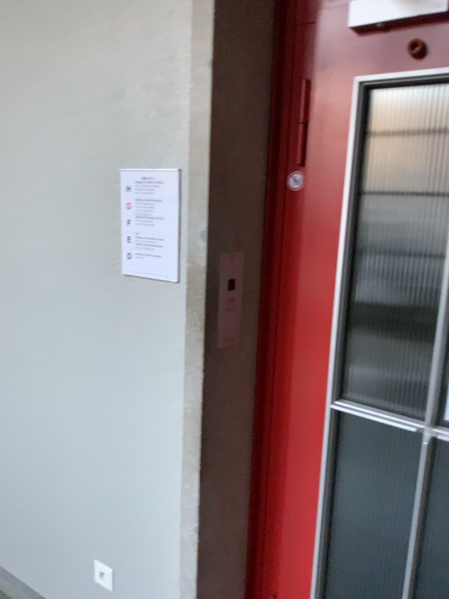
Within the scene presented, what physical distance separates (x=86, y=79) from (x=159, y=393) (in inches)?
37.2

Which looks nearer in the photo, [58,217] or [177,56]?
[177,56]

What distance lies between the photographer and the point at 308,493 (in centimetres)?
150

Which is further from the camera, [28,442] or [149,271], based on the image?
[28,442]

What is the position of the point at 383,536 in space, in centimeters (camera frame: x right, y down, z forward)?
(129, 196, 399)

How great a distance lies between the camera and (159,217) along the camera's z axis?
136 cm

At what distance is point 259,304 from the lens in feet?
4.78

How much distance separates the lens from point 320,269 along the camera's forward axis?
1.39m

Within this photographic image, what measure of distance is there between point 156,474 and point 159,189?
86 centimetres

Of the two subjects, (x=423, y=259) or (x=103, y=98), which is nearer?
(x=103, y=98)

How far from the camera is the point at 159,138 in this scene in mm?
1326

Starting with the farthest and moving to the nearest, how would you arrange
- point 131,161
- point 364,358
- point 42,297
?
point 364,358
point 42,297
point 131,161

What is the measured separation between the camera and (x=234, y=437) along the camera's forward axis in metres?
1.45

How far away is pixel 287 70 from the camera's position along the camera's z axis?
52.3 inches

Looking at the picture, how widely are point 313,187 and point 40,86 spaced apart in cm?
94

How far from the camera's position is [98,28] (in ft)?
4.58

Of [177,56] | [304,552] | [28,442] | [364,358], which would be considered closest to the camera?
[177,56]

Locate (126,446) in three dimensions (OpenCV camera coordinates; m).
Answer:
(-0.31, 0.49, 1.58)

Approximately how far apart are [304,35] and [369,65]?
211mm

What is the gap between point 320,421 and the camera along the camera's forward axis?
1453mm

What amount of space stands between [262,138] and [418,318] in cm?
272

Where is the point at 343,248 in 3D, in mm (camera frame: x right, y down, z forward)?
(328, -122, 1345)

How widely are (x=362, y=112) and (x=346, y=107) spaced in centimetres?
5
